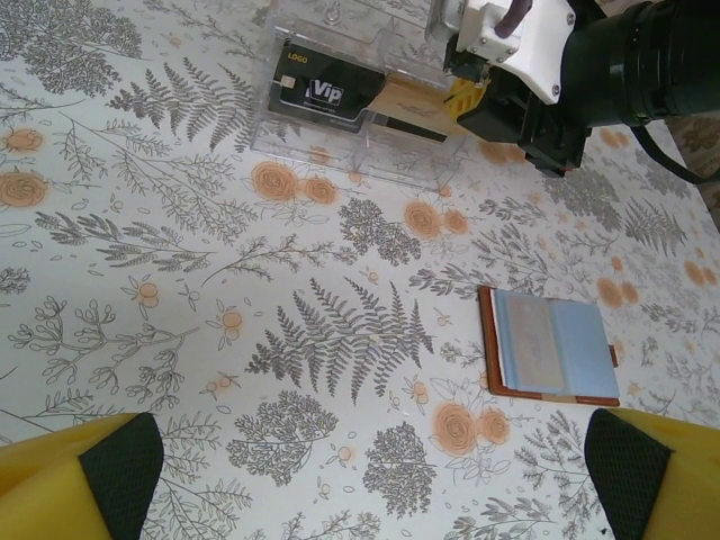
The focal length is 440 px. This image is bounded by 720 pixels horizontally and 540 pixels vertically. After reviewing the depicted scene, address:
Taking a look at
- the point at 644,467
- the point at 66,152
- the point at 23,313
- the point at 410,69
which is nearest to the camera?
the point at 644,467

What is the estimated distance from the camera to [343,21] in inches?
20.08

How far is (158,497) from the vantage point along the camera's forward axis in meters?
0.247

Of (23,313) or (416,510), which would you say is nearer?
(23,313)

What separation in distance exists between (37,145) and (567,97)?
0.344m

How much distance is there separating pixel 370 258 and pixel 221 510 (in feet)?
0.715

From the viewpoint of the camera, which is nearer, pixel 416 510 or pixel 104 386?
pixel 104 386

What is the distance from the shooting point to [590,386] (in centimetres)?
41.3

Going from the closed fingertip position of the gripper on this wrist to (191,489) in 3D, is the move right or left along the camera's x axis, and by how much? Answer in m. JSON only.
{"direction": "left", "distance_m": 0.103}

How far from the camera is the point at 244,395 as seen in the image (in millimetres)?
290

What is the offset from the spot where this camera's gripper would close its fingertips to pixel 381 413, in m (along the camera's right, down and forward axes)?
(0.012, 0.072, 0.234)

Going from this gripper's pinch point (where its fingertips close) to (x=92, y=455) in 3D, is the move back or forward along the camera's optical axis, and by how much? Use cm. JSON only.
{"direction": "back", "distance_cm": 2.0}

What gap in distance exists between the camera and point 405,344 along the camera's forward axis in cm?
36.2

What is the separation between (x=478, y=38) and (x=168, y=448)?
0.279 metres

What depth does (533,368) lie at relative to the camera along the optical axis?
39.8cm

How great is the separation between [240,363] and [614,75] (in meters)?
0.278

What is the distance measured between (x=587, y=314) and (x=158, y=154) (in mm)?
429

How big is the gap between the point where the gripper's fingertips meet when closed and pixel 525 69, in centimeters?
21.0

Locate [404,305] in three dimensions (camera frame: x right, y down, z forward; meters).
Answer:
(0.035, 0.030, 0.378)

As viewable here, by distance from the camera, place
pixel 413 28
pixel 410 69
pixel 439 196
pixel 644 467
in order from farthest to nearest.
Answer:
pixel 413 28
pixel 439 196
pixel 410 69
pixel 644 467

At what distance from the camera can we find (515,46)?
20.6 centimetres

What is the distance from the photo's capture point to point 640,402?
0.461m

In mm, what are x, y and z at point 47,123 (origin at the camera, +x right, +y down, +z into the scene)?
(-224, -105, 308)

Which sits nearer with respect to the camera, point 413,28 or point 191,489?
point 191,489

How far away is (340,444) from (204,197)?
0.210 meters

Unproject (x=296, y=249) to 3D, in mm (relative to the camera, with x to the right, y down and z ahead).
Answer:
(-54, -17, 354)

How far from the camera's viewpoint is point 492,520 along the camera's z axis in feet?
1.083
